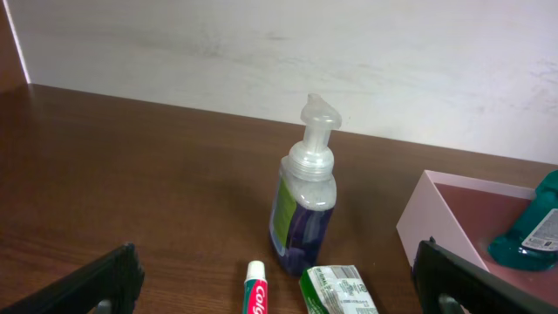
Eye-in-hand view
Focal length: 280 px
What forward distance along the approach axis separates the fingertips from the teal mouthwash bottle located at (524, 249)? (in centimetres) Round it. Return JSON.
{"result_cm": 17}
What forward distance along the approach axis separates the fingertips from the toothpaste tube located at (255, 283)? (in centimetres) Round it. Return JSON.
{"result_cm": 10}
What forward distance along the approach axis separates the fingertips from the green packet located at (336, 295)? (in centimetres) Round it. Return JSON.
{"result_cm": 9}
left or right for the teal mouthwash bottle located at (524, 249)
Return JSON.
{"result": "right"}
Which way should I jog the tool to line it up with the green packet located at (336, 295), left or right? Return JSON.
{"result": "right"}
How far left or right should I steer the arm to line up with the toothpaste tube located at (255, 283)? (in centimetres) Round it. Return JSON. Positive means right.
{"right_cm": -2}
